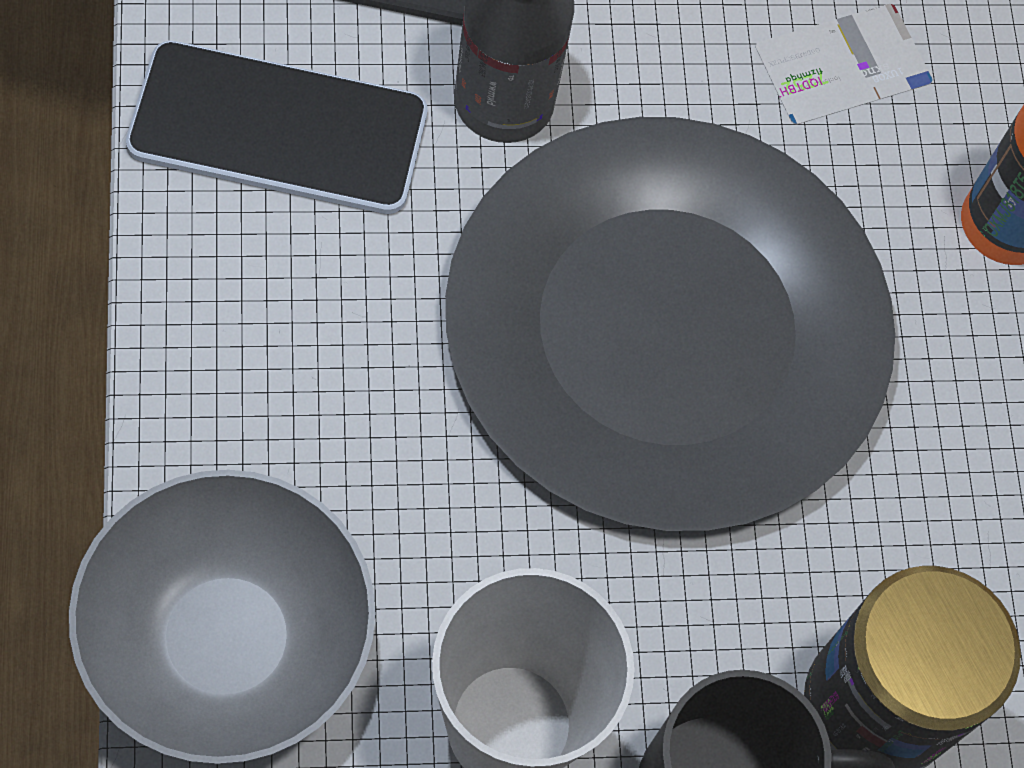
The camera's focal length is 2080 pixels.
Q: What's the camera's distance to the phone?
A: approx. 1.087 metres
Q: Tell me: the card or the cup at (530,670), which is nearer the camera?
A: the cup
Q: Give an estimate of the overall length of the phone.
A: approx. 0.149 metres
